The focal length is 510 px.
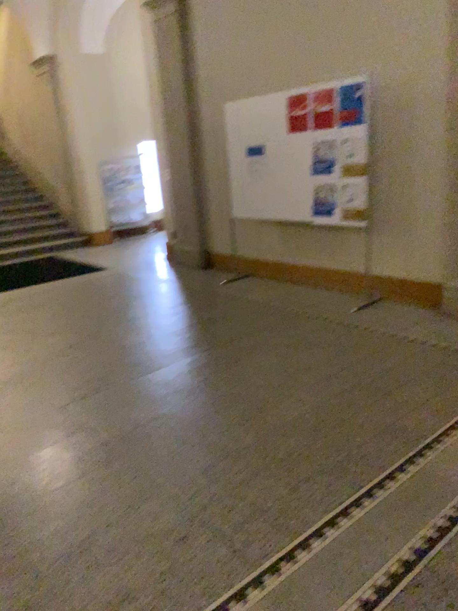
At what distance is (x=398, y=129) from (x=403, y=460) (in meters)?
2.96

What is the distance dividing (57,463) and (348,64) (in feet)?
12.9

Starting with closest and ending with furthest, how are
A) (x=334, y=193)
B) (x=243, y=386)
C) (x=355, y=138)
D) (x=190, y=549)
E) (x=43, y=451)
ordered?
(x=190, y=549) → (x=43, y=451) → (x=243, y=386) → (x=355, y=138) → (x=334, y=193)

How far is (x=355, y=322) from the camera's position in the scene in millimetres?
4223

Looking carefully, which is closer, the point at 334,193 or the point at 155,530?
the point at 155,530

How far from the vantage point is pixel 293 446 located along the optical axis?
2523 millimetres

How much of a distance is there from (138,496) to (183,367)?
1396mm

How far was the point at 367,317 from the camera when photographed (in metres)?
4.31

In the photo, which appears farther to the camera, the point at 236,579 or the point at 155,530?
the point at 155,530

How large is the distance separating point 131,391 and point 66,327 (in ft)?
5.89

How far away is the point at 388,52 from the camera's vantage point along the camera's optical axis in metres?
4.13

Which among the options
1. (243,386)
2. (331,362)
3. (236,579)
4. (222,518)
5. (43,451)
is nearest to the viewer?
(236,579)

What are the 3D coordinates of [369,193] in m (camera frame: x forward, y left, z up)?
(4.53, -1.27, 0.94)

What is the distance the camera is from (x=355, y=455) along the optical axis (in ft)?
7.87

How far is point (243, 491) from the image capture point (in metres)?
2.21

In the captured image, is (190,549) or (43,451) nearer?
(190,549)

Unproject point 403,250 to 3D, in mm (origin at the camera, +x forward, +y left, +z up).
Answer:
(4453, -1544, 424)

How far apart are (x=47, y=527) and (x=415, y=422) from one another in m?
1.84

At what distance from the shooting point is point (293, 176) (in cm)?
492

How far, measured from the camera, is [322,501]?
2.11 m

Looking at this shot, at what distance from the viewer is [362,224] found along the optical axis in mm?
4520

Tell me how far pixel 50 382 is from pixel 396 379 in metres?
2.33

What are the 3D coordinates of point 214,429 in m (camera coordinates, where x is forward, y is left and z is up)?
(2.73, 0.07, -0.71)
